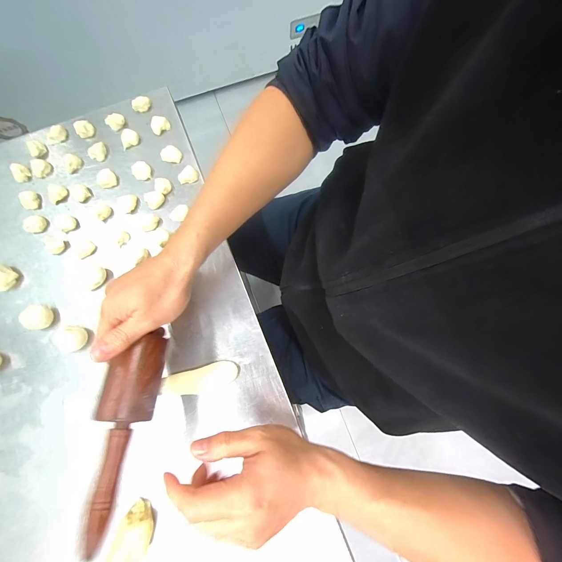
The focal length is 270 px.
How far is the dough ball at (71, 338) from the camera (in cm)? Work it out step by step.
Endpoints: (53, 338), (89, 338)
Physical span ≈ 5.1 cm
Span in the image = 89 - 53 = 36 px
Depth = focal length · physical span / span in the image = 270 · 5.1 / 36 = 38.2 cm
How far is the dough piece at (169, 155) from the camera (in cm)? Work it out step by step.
Endpoints: (159, 154), (182, 154)
Physical span ≈ 3.7 cm
Span in the image = 182 - 159 = 23 px
Depth = focal length · physical span / span in the image = 270 · 3.7 / 23 = 43.4 cm
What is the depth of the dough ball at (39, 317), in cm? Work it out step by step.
Endpoints: (18, 317), (55, 317)
Physical span ≈ 5.4 cm
Span in the image = 55 - 18 = 37 px
Depth = focal length · physical span / span in the image = 270 · 5.4 / 37 = 39.4 cm
